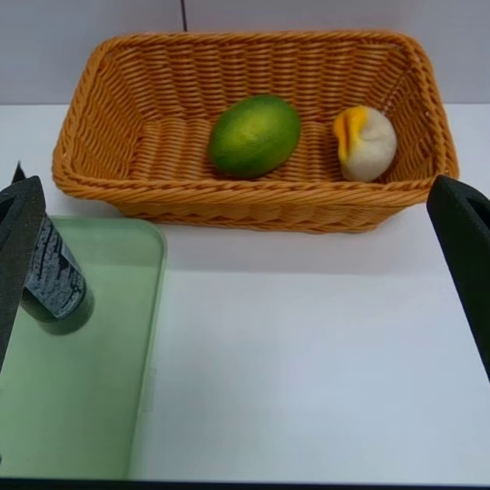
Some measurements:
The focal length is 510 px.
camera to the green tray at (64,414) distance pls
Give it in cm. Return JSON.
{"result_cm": 35.3}
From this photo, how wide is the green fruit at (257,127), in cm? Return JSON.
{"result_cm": 8.1}
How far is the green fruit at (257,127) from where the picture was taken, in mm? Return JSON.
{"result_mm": 412}
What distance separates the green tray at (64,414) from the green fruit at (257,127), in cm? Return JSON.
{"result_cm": 26.2}
